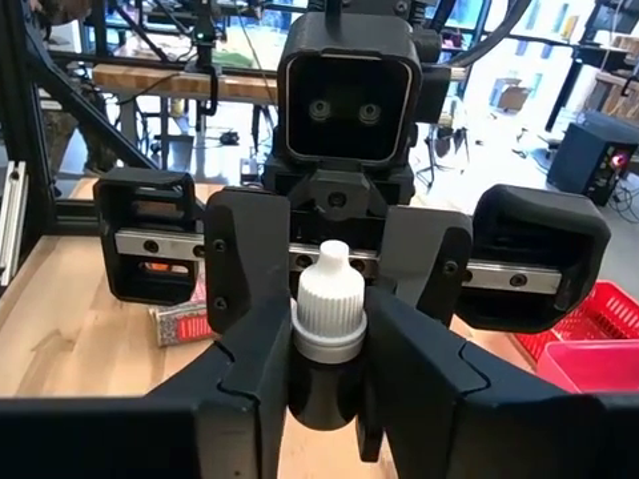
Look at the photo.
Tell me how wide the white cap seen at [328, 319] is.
14 millimeters
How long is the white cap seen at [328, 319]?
27 millimeters
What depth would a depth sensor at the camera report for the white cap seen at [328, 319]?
93 millimeters
